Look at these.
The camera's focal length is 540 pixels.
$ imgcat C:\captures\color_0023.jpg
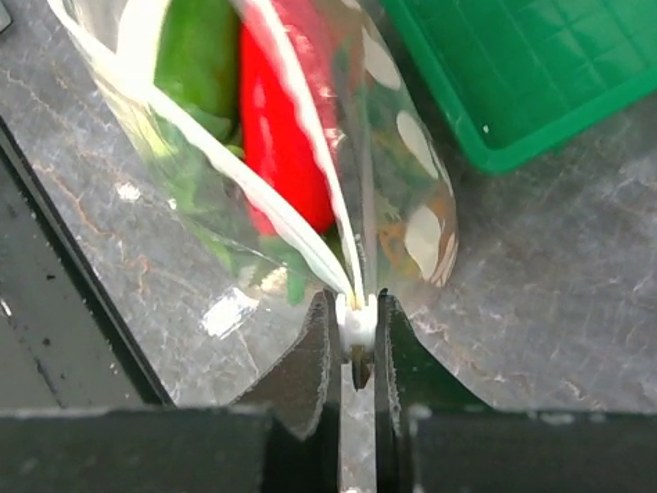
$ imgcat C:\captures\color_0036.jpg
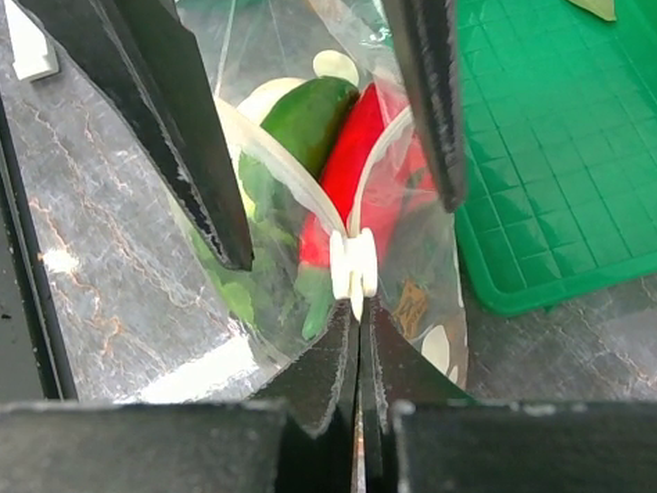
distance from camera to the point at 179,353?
roughly 39.3 cm
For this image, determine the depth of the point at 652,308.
roughly 35.3 cm
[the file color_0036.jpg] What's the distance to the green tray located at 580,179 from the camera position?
roughly 39.5 cm
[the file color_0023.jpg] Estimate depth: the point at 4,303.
roughly 46.4 cm
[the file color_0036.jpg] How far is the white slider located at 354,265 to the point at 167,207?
roughly 34.5 cm
